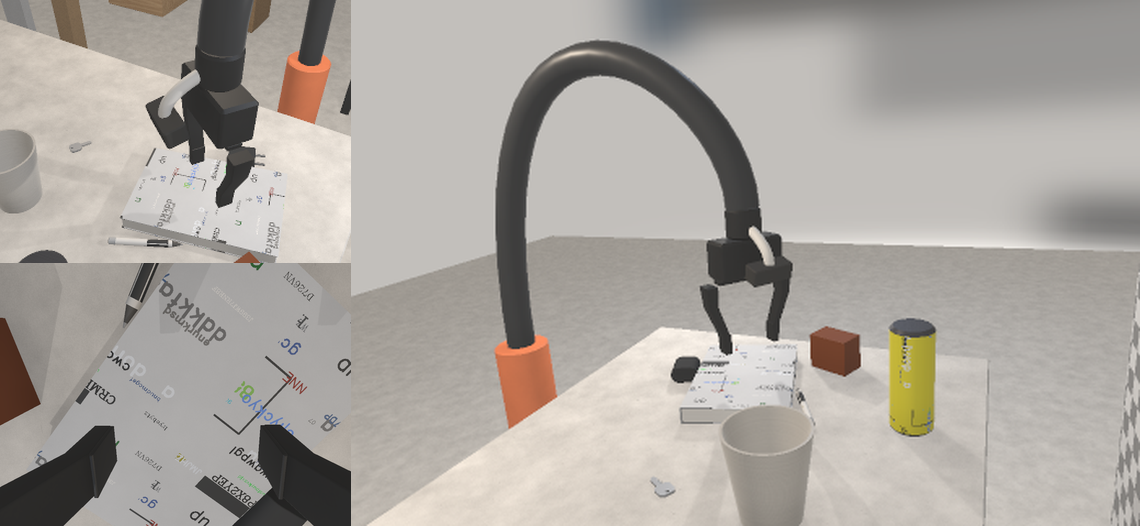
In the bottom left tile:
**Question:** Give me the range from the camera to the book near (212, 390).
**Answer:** 15.4 cm.

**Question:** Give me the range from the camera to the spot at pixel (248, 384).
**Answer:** 15.3 cm.

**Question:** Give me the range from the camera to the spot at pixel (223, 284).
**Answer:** 13.8 cm.

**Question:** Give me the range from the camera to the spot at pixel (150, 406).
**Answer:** 15.8 cm.

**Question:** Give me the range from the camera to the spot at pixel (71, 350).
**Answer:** 17.1 cm.

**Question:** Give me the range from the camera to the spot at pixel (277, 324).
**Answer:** 14.3 cm.

